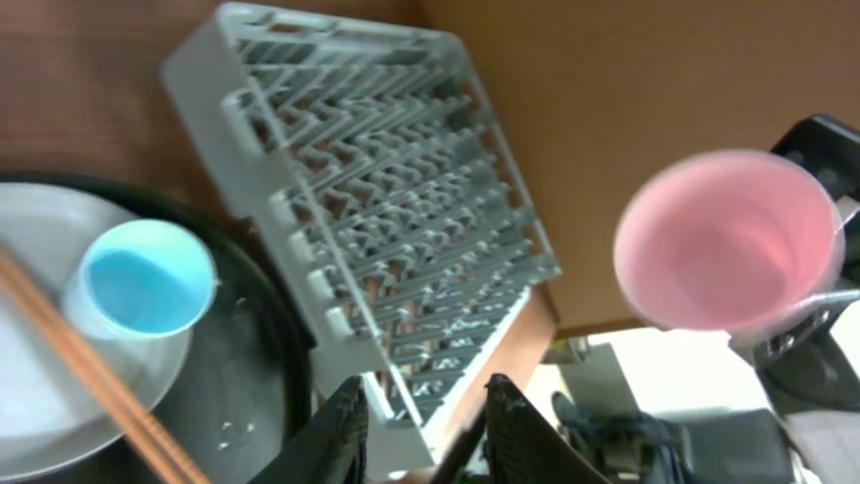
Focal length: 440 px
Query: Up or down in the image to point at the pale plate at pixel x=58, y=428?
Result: Head down to aim at the pale plate.
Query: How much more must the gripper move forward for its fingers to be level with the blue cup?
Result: Close to 19.6 cm.
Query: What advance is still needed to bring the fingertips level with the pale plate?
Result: It's 13.1 cm.
